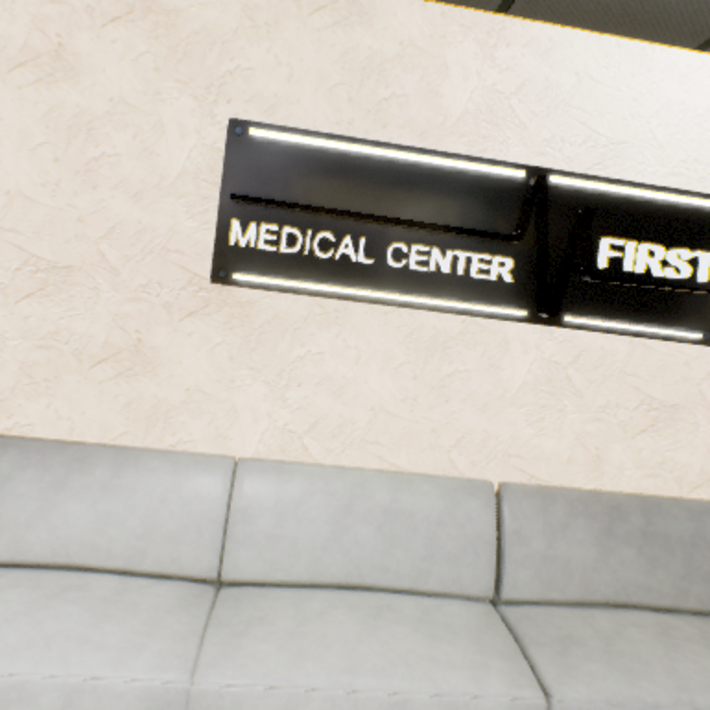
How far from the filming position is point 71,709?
1912mm

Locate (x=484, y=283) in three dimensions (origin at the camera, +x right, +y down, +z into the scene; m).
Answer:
(0.62, -0.35, 2.77)

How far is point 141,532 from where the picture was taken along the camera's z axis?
8.23 feet

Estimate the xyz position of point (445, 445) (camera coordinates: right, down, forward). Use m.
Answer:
(0.44, 0.43, 2.88)

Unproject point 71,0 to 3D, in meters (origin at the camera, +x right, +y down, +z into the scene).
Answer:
(-1.24, -1.56, 2.57)

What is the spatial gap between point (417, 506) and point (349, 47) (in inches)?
83.6

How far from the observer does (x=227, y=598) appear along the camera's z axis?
243 cm

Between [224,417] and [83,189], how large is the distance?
3.94ft

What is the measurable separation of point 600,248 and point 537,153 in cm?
55

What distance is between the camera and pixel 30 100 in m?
2.59

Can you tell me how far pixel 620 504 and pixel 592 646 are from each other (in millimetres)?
712

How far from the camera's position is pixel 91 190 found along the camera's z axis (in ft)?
8.68

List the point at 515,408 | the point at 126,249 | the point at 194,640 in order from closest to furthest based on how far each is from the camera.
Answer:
the point at 194,640 < the point at 126,249 < the point at 515,408

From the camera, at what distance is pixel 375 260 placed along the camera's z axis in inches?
107

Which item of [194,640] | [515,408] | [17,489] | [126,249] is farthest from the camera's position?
[515,408]

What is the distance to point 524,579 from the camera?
2648mm

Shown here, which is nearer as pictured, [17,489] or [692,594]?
[17,489]

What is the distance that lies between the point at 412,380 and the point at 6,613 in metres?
1.81

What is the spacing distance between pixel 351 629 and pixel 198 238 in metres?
1.77

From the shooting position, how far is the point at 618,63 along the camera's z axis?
2.78 m

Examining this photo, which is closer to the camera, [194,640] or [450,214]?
[194,640]

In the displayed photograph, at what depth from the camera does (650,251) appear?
2.82m
